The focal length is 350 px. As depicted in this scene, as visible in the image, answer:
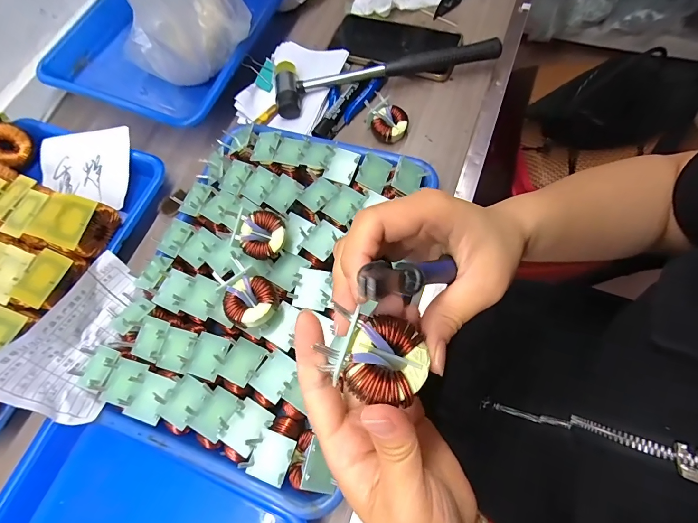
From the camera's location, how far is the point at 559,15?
1.174 meters

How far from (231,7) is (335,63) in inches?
5.22

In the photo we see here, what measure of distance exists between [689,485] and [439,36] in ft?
1.643

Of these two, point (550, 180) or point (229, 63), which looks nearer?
point (229, 63)

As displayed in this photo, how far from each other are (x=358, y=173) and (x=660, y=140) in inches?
22.47

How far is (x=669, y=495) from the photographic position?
0.167m

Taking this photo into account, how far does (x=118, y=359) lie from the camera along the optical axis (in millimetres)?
296

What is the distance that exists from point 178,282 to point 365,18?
42.4 cm

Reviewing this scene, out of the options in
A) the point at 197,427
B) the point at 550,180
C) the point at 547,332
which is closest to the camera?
the point at 197,427

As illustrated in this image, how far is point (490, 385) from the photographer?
1.344ft

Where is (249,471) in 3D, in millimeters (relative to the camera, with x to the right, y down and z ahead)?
(-75, 158, 259)

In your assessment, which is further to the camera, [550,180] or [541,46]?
[541,46]

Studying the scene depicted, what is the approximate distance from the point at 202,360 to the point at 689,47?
1710 millimetres

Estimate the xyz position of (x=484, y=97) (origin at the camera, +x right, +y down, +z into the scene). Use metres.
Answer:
(0.162, -0.196, 0.411)

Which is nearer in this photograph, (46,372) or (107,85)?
(46,372)

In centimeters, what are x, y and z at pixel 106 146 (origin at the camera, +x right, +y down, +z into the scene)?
(-28.4, -13.5, 40.4)

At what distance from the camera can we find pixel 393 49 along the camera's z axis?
496 millimetres

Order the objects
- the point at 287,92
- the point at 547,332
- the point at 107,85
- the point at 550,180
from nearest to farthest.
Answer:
the point at 547,332
the point at 287,92
the point at 107,85
the point at 550,180

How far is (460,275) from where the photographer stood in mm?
176

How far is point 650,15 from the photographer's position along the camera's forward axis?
1.091 metres

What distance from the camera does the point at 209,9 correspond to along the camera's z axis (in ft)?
1.298

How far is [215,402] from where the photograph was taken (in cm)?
28.0

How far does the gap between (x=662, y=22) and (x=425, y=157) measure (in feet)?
4.256
